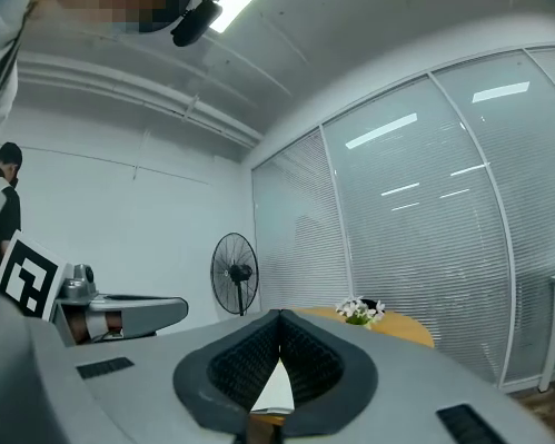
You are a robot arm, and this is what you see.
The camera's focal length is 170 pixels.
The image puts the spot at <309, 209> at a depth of 1.57 metres.
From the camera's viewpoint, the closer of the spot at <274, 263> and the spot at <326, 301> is the spot at <326, 301>.
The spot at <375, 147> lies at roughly 1.20 metres from the camera.
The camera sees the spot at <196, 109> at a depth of 1.62 metres.
